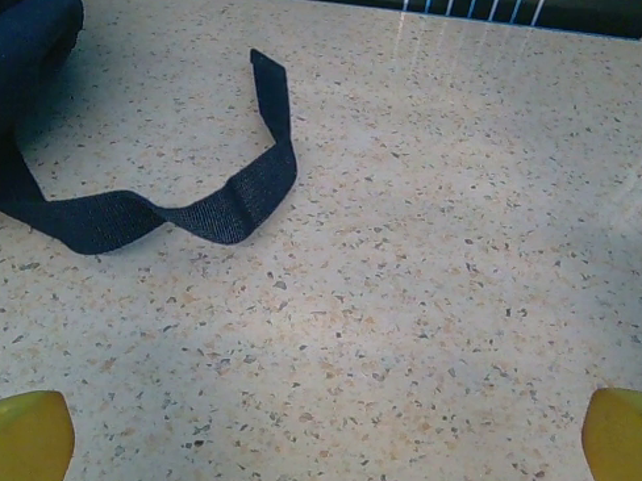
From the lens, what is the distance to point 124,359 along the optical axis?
0.183 meters

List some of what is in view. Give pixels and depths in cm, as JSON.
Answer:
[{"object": "curled strap", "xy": [159, 216], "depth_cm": 20.0}]

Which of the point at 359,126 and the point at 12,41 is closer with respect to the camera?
the point at 12,41

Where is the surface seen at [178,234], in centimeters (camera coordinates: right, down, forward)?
(-6.2, -0.3, 22.5)

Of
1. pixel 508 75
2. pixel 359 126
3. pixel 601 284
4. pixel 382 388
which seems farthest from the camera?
pixel 508 75

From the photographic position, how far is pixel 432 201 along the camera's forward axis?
25.5 centimetres

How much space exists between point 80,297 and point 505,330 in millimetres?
168

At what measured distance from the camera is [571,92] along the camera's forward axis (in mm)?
342

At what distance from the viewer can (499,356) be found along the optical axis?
199mm

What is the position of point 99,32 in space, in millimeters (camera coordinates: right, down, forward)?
(-149, -140, 339)

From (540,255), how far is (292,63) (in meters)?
0.196

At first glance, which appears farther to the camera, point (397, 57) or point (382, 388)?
point (397, 57)

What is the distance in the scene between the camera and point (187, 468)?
6.35 inches

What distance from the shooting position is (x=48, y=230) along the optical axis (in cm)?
21.0

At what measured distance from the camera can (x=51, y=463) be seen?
8.9 centimetres

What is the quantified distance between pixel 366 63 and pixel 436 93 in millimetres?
53

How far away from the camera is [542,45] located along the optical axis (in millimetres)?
386

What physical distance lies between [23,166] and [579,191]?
281mm
